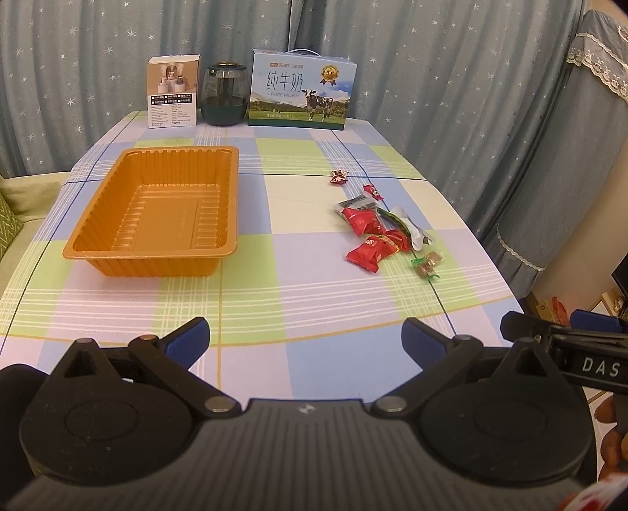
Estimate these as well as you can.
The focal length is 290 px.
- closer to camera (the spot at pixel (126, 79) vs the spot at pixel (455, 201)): The spot at pixel (126, 79).
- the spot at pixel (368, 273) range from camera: 402 mm.
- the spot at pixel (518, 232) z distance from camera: 1159 mm.
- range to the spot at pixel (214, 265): 334 mm.
